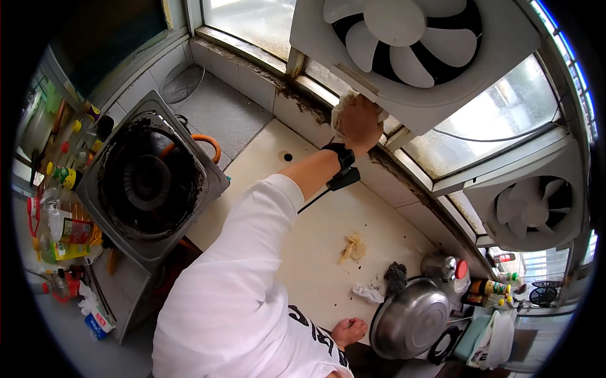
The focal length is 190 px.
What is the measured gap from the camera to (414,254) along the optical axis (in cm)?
58.6

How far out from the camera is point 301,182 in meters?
0.320

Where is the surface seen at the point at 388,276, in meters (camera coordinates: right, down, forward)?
(0.258, 0.289, 0.531)

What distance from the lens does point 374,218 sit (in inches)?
22.63

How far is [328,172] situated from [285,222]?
13.5 cm

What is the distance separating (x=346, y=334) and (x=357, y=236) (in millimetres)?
306

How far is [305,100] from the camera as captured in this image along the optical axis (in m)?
0.460

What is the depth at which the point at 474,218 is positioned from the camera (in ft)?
1.532

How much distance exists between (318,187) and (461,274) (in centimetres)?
64.6

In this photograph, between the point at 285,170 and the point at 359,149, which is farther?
the point at 359,149

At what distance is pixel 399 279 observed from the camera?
508 mm

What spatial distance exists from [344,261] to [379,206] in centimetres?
20.7

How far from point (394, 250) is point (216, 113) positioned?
0.734 m

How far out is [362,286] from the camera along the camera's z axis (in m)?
0.501

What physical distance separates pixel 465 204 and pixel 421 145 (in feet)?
0.845

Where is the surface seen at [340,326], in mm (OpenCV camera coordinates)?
(98, 419, 458)

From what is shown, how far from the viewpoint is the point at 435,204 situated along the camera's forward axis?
0.476 meters

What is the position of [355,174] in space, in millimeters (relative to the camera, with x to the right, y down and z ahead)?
(98, -24, 393)

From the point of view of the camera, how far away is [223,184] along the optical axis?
397 millimetres
